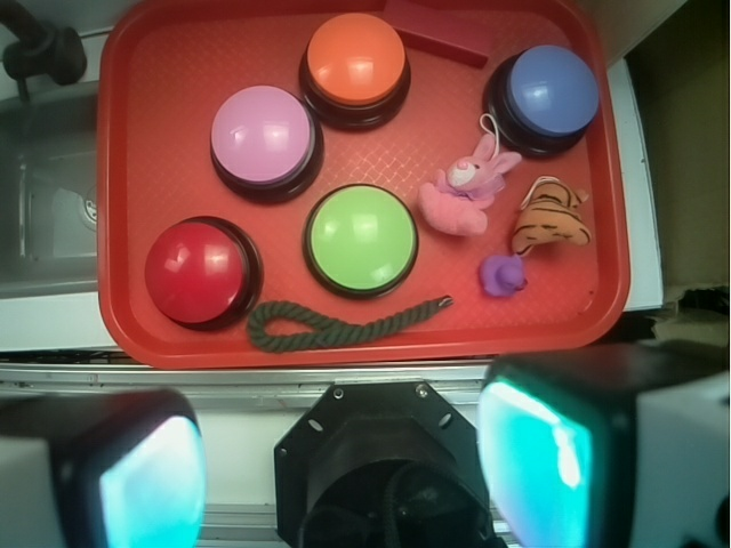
Depth of the plush at (463, 190) from the viewer (cm)?
Answer:
Roughly 27.0 cm.
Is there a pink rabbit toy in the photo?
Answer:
Yes, there is one.
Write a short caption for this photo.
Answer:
Colorful push buttons and little toys sit on a tray below a gripper.
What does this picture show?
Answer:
A robot gripper's view looks down on a red tray holding five colorful dome buttons, small toys, a looped dark cord and a red block, with a sink beside it.
